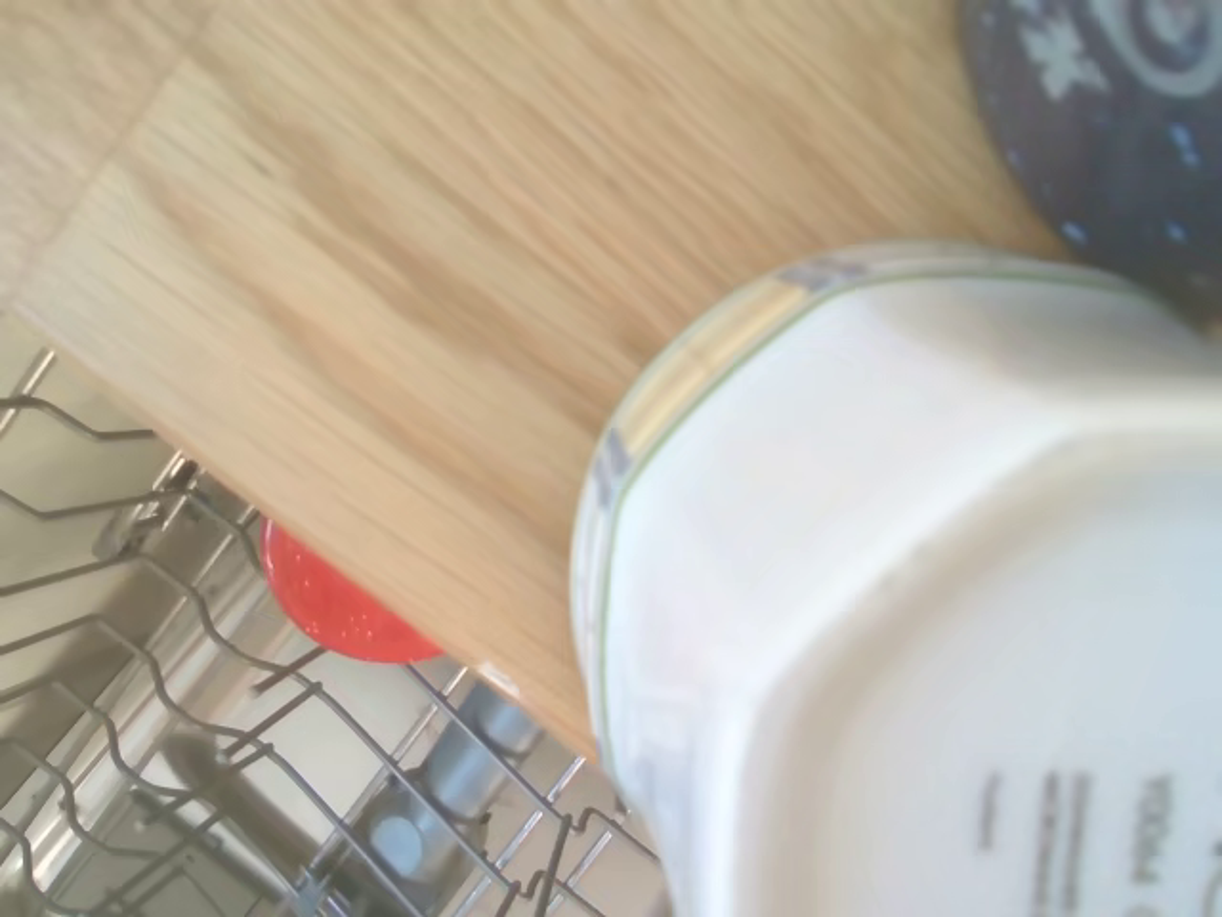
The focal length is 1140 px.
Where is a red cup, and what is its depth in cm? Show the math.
Pixel: (319, 600)
Endpoints: (263, 558), (403, 664)
Span in the image = sqrt((403 - 263)^2 + (664 - 558)^2) = 176 px
Real span ≈ 5.4 cm
Distance from the camera = focal length * real span / span in the image = 1140 * 5.4 / 176 = 35.0 cm
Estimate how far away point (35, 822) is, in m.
0.48
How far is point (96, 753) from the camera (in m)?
0.48
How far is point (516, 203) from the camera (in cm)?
14.7
